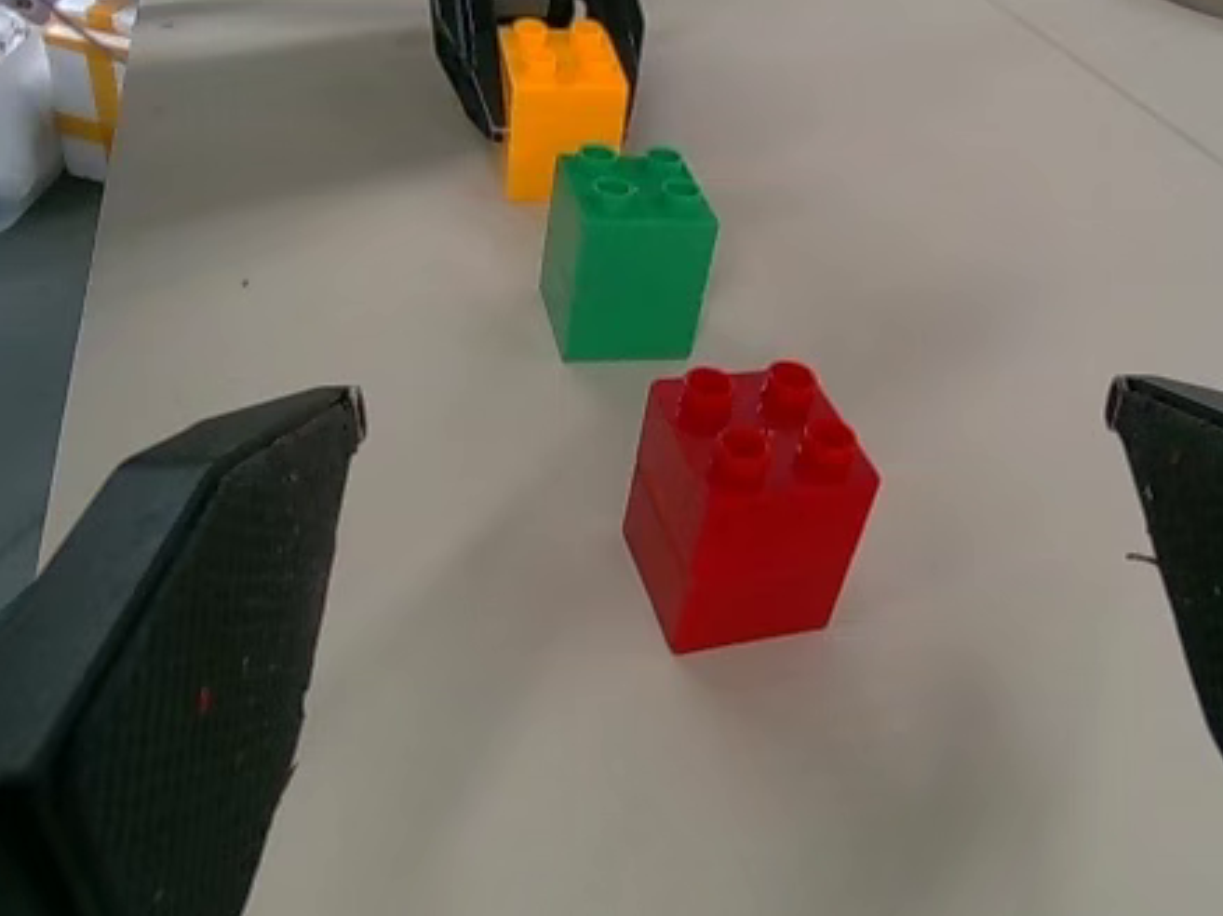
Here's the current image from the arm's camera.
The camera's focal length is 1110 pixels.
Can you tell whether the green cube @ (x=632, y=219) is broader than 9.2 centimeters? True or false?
False.
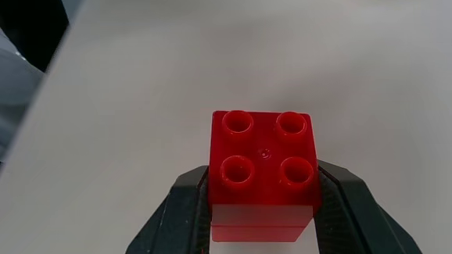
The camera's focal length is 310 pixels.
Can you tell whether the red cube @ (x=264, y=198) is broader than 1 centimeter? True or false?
True.
